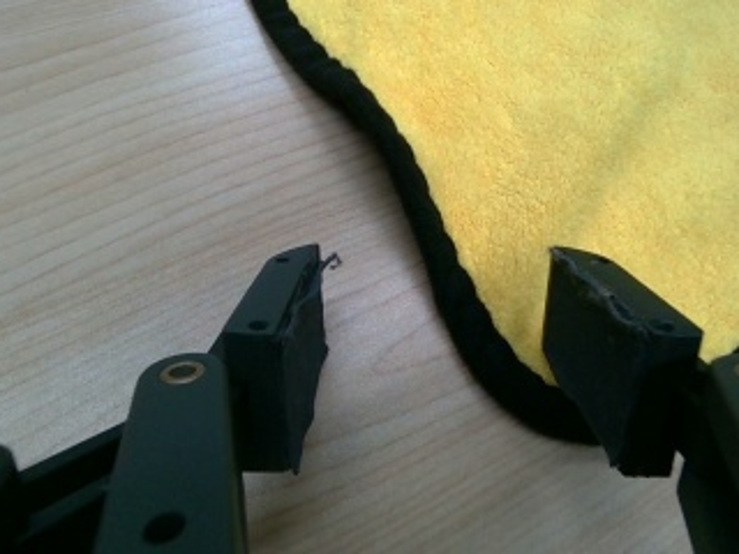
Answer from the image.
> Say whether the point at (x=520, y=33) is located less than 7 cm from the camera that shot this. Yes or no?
no
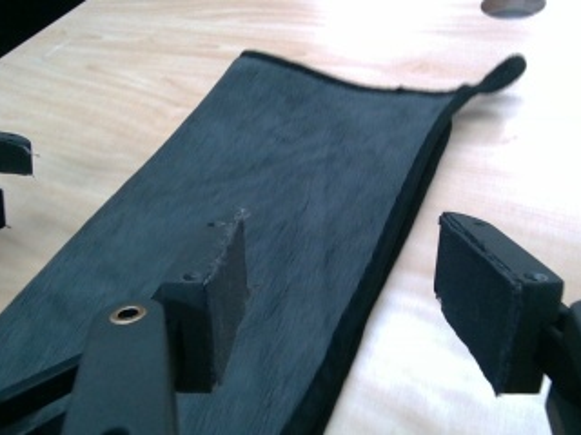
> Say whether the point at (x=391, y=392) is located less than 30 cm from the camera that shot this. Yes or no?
yes
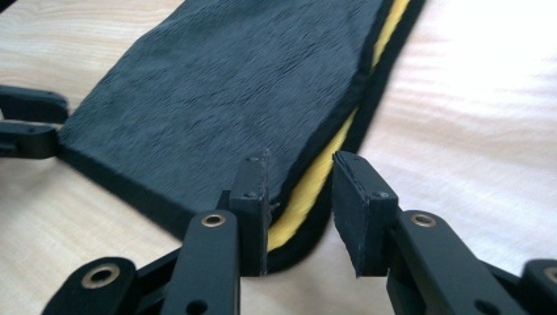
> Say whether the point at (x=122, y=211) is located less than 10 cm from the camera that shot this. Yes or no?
no
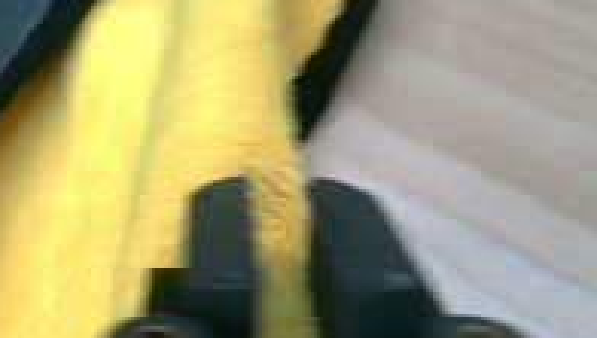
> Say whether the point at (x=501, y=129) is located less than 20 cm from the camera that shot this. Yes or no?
yes
